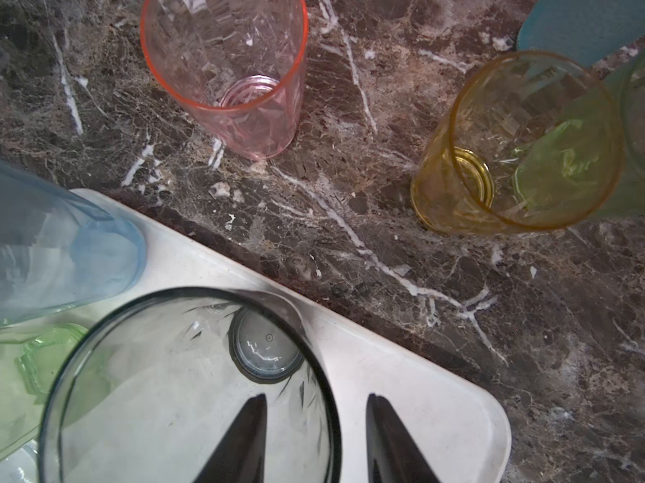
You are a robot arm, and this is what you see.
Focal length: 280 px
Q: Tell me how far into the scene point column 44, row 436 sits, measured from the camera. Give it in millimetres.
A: 73mm
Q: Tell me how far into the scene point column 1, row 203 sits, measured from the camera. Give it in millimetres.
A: 108mm
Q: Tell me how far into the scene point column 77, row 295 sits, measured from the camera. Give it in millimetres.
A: 158mm
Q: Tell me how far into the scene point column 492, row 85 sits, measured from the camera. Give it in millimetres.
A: 151mm
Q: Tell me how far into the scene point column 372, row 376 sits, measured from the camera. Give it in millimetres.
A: 211mm
